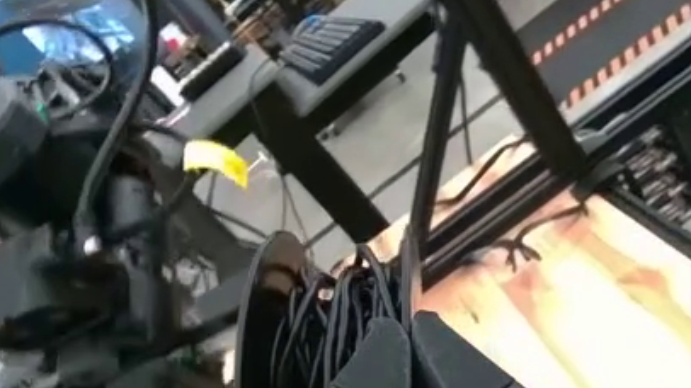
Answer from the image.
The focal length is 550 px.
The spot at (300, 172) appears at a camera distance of 107.3 centimetres.
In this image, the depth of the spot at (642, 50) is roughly 207.8 centimetres.
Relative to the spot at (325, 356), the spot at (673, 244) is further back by 37.0 centimetres.
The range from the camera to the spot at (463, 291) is 62.7 centimetres.
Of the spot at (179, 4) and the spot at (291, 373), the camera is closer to the spot at (291, 373).
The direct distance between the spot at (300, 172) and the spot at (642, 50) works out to 164.5 centimetres.
